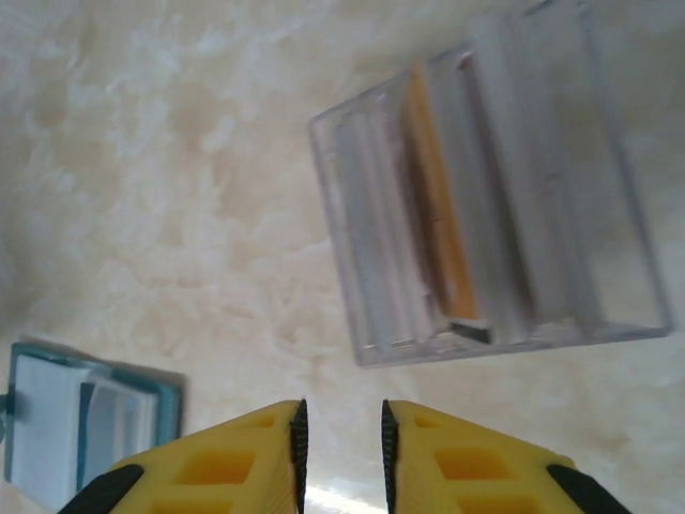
In the comparison between the spot at pixel <547, 191> and the spot at pixel <644, 406>, the closer to the camera is the spot at pixel <547, 191>.
From where the picture was taken, the spot at pixel <580, 199> is about 176 millimetres away.
Of the pair the spot at pixel <20, 147> and the spot at pixel <419, 441>, the one farther out is the spot at pixel <20, 147>.
The distance separating the spot at pixel <625, 329> and the spot at pixel <419, 441> is roughly 142 millimetres.
